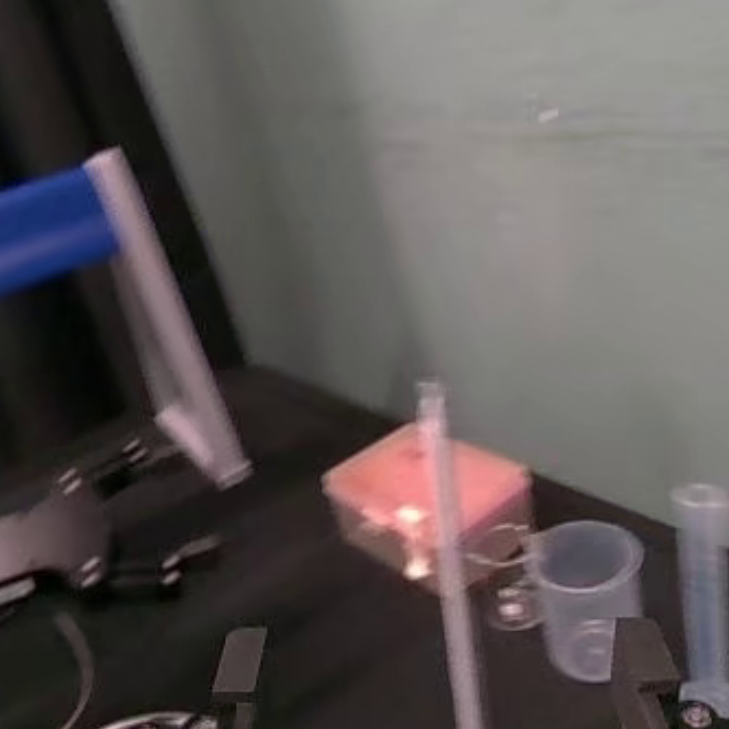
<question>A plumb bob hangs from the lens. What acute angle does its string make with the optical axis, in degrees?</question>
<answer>65</answer>
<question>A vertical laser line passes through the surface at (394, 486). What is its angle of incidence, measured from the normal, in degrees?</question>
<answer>2</answer>
